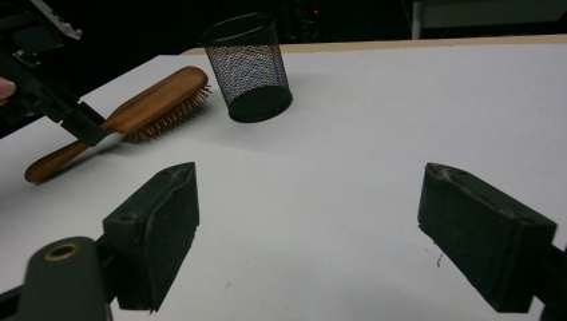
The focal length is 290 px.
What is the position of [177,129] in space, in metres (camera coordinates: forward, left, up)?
(0.372, 0.135, 0.040)

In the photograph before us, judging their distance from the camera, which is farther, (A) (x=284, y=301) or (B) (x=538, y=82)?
(B) (x=538, y=82)

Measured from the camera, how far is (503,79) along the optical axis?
301 millimetres

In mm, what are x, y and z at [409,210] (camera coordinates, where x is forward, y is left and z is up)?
(202, -89, -35)

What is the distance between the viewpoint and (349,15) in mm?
1766

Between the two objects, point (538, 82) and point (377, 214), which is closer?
point (377, 214)

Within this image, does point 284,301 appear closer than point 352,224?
Yes

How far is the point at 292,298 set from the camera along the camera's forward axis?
0.565ft

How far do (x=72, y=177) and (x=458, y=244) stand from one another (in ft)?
1.269

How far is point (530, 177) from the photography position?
0.665ft

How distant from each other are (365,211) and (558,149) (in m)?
0.154

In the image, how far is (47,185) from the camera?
0.332m

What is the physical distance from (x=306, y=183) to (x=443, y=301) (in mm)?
125

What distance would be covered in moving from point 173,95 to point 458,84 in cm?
32.4

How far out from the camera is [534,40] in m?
0.367

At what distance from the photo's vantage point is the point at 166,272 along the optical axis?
0.071m

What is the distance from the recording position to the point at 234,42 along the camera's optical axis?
28.2 centimetres
